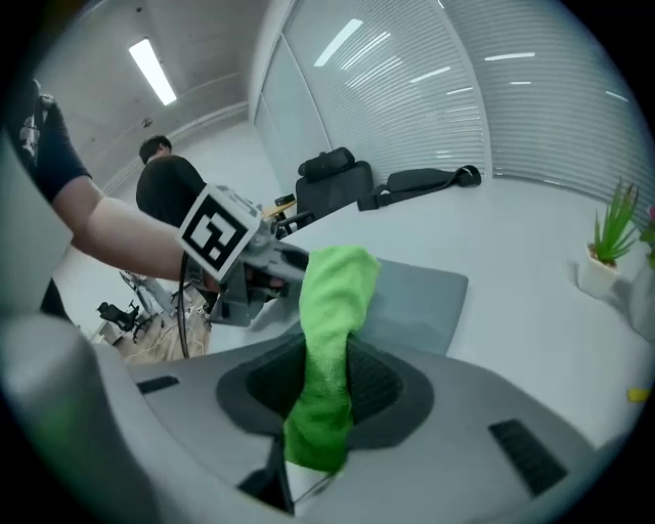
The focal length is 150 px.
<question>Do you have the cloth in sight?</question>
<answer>yep</answer>
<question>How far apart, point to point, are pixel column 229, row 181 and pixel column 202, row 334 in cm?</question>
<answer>Pixel column 229, row 181 and pixel column 202, row 334 are 275.2cm apart.</answer>
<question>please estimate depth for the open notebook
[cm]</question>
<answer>I can't find the open notebook in this picture.</answer>
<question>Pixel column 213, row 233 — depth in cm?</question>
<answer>By my estimate, pixel column 213, row 233 is 12.4cm from the camera.</answer>
